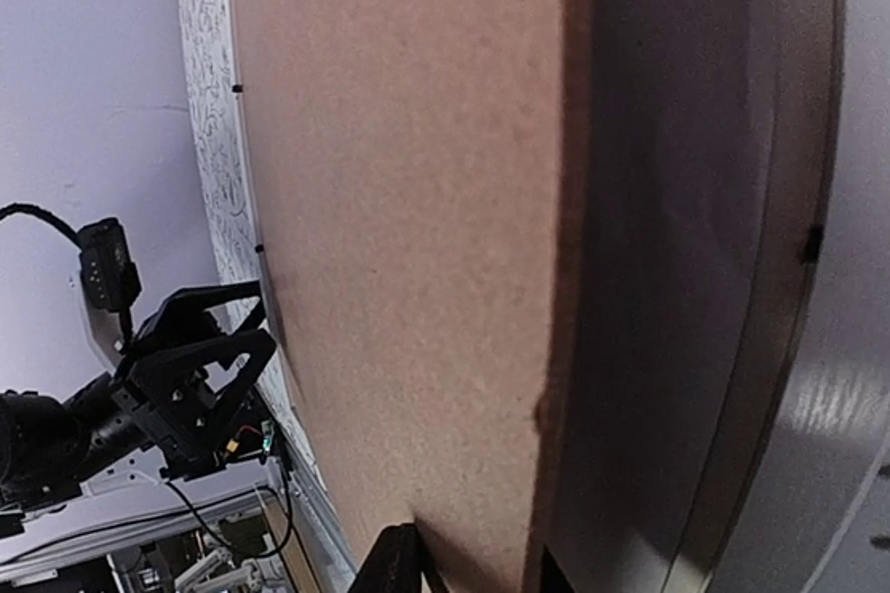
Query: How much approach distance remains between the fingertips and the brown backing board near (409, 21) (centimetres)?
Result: 1.1 cm
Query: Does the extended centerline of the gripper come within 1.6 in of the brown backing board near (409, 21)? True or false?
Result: false
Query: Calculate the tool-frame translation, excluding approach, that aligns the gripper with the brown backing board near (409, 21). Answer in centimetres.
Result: left: 0.7 cm, then up: 8.8 cm
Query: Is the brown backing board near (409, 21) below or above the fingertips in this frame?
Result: above
